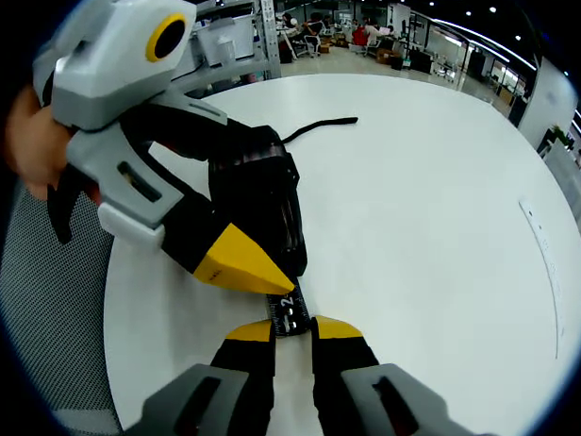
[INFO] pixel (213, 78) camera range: 66.2 cm
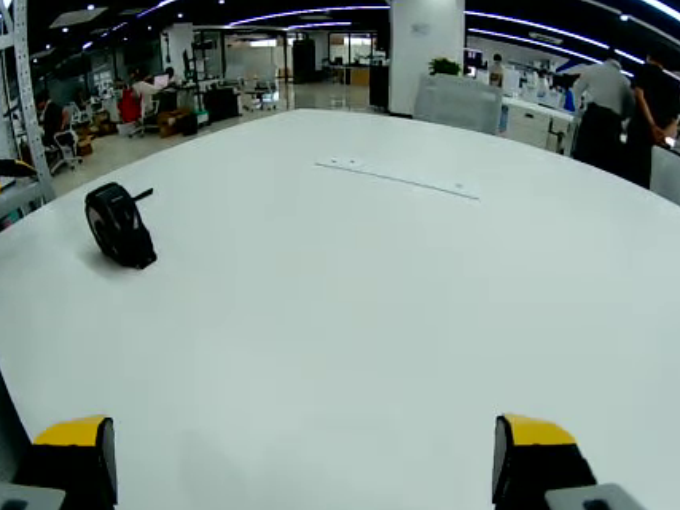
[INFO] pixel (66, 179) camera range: 281.4 cm
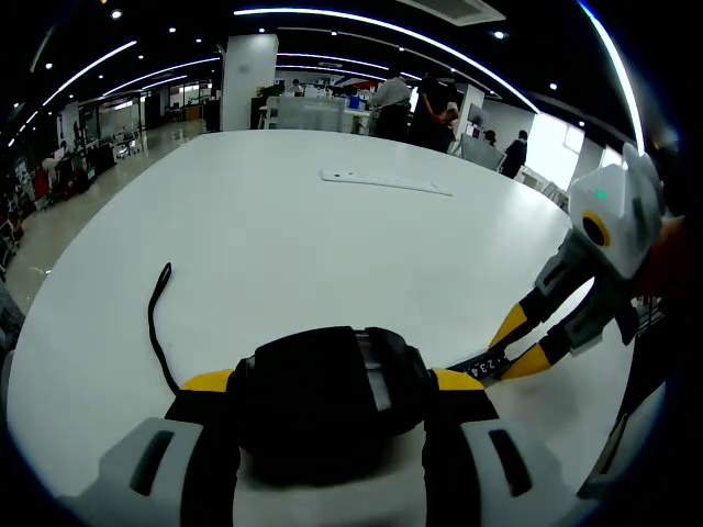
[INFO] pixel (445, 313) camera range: 19.7 cm
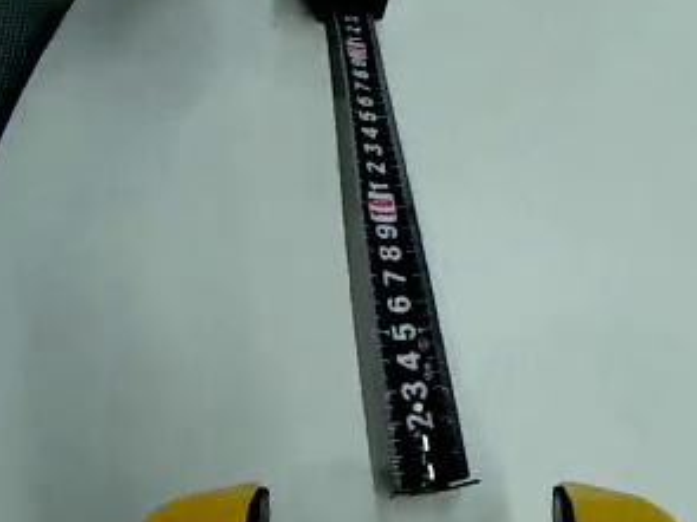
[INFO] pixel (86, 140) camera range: 22.5 cm
